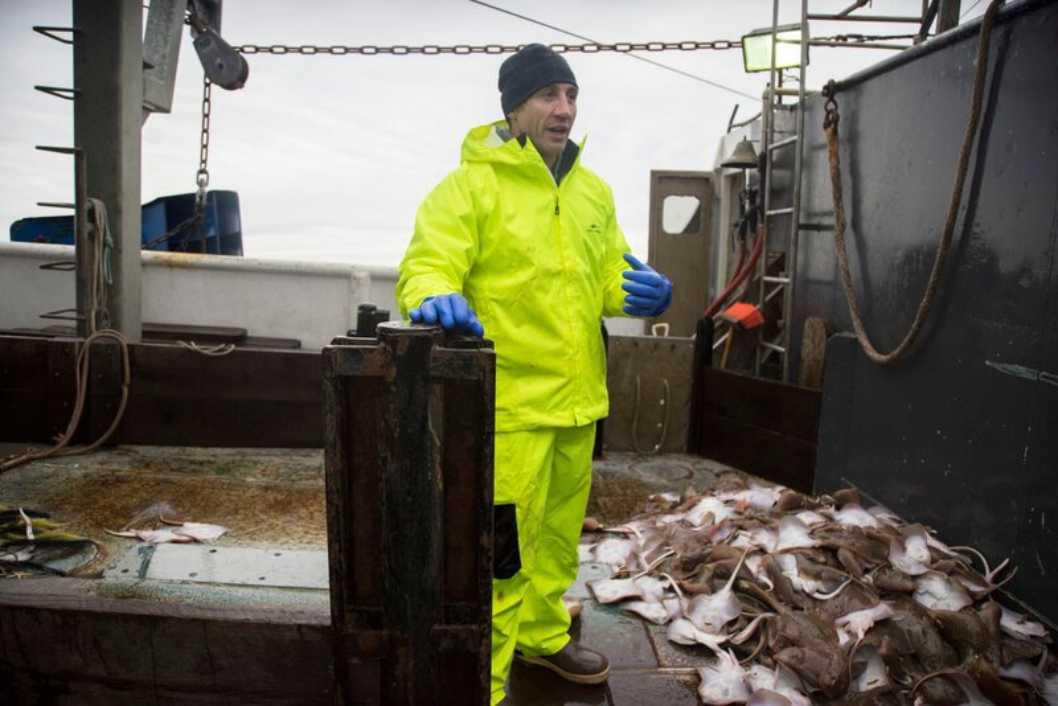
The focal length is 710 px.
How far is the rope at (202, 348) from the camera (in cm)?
450.0
